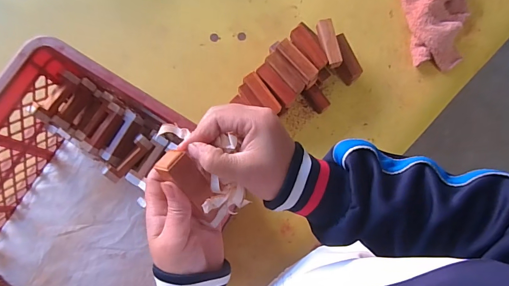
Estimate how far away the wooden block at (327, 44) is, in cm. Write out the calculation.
Opposite edges: (321, 19), (337, 67)
Physical span ≈ 8.4 cm
Span in the image = √((337 − 321)² + (67 − 19)²) = 51 px
Focal length ≈ 340 px
Depth = focal length × physical span ÷ span in the image = 340 × 8.4 ÷ 51 = 56.0 cm
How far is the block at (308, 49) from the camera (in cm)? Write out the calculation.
Opposite edges: (293, 28), (327, 63)
Physical span ≈ 8.1 cm
Span in the image = √((327 − 293)² + (63 − 28)²) = 49 px
Depth = focal length × physical span ÷ span in the image = 340 × 8.1 ÷ 49 = 56.2 cm
